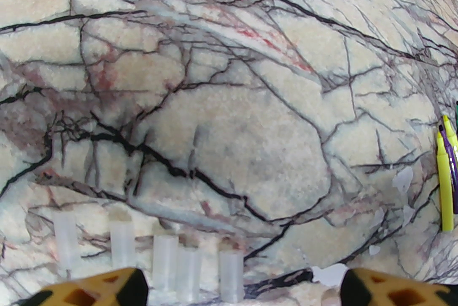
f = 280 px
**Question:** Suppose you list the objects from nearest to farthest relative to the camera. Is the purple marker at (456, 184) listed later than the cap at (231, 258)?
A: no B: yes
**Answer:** B

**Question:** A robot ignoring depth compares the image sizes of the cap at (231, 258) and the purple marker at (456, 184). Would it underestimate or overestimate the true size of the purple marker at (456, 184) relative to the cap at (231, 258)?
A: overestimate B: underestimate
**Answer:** B

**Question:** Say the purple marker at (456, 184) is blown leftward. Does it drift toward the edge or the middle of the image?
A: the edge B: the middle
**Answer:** B

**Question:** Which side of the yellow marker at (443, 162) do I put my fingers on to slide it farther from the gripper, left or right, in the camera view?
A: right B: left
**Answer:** B

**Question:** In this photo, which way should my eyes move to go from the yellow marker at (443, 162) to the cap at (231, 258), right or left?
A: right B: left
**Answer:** B

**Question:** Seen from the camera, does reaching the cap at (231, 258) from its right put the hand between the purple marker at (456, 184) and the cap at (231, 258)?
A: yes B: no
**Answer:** A

